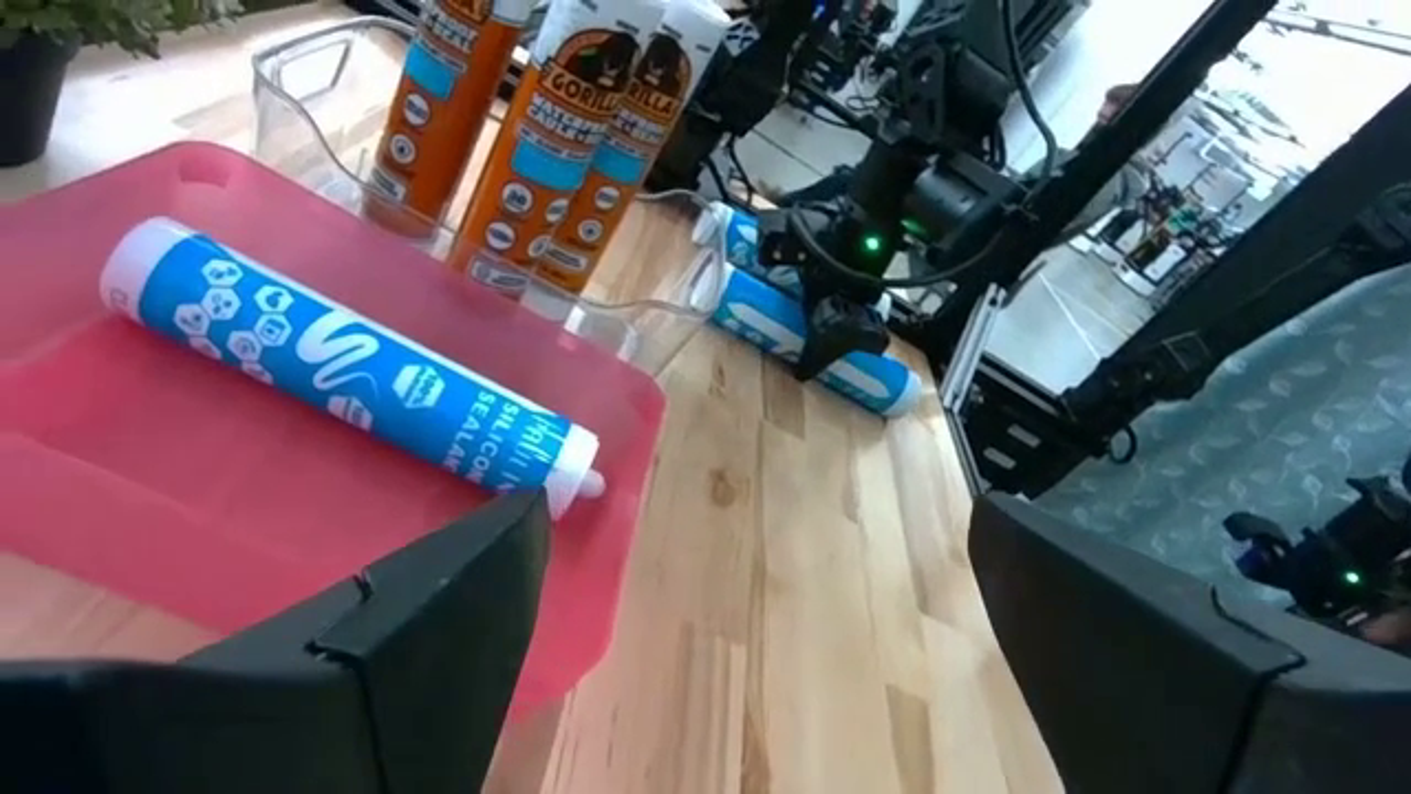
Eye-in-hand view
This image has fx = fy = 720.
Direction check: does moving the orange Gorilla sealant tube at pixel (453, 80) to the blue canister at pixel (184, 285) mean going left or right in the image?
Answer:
left
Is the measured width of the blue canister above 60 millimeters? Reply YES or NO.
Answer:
NO
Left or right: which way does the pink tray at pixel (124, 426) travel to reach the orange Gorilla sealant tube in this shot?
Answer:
right
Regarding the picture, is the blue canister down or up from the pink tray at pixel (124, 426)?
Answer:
up
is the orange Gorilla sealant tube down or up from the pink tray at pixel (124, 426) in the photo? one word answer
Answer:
up
